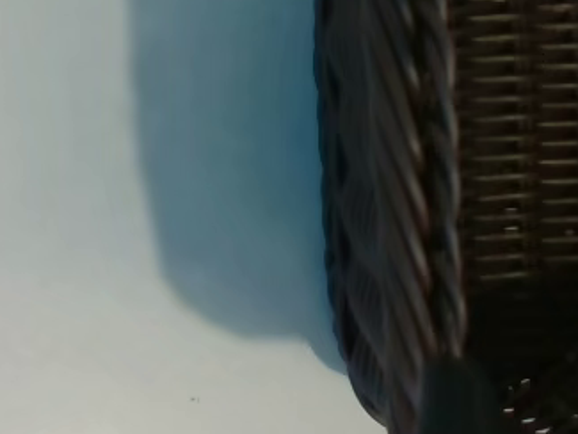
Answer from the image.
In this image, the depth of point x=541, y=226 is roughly 25.9 cm.
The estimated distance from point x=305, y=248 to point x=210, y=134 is 4.1 cm.
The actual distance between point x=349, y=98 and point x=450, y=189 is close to 5.1 cm.
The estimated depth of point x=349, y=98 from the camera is 21.1 cm.
